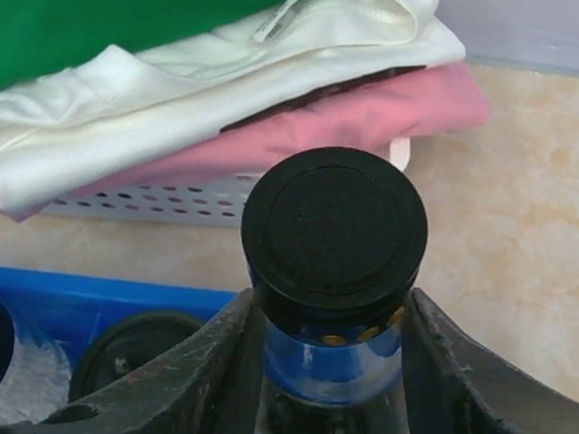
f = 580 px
Prompt: From the camera, how far is pixel 443,374? In mm, please.
Response: 88 mm

Prompt: what is distance between pixel 50,222 and pixel 443,374
In mm, please.
Response: 354 mm

Prompt: What's the distance from my viewpoint to pixel 102,112? In mm, please.
Response: 267 mm

Prompt: Is pixel 50,222 nearer than 210 mm to the camera or not? Write 1 for yes and 0 for no.
Response: 0

Prompt: How far are pixel 531,250 and pixel 31,301 from each other? In mm, please.
Response: 294 mm

Prompt: Is pixel 277,298 more distant from the camera than 280 mm? Write 1 for yes and 0 for no.
Response: 0

Prompt: Based on this photo, what's the distance between pixel 116,79 and pixel 277,298? In mm, please.
Response: 184 mm

